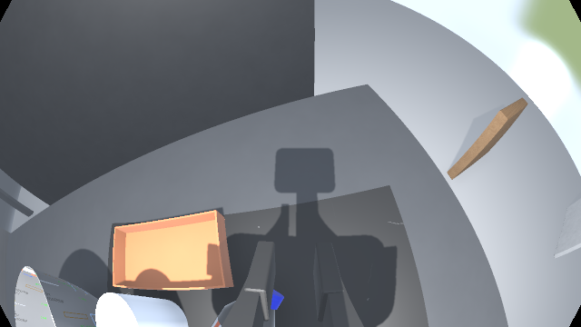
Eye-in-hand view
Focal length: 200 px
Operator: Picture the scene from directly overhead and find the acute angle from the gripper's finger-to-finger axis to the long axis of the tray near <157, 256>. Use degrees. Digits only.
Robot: 14
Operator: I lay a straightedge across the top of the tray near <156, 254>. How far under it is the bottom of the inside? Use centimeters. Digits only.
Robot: 2.2
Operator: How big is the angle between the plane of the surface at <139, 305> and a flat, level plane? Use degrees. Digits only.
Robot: 89
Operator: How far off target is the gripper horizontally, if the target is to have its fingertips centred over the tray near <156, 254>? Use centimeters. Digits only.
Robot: 15.3
